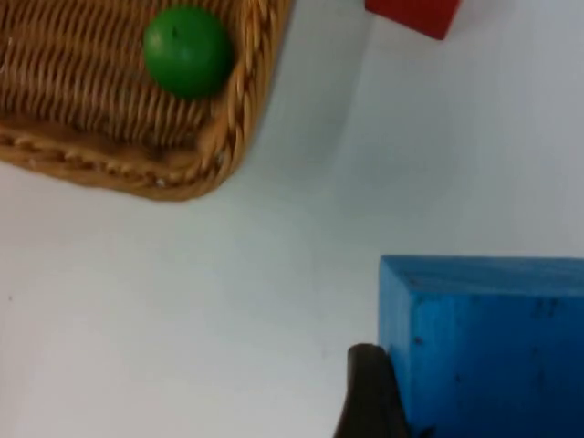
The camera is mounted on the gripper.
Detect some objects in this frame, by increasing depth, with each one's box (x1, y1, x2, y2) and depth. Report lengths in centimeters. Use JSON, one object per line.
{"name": "green ball", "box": [143, 6, 234, 99], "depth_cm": 27.0}
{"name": "wicker basket", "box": [0, 0, 292, 201], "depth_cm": 30.8}

